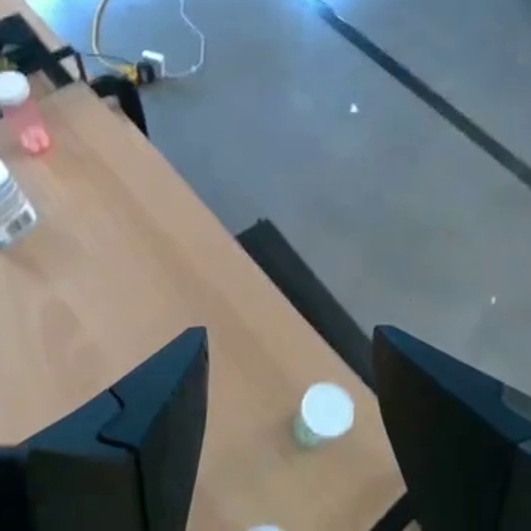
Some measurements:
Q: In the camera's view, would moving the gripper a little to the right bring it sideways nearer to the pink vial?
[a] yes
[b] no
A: b
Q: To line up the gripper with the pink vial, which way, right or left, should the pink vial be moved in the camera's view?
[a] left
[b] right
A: b
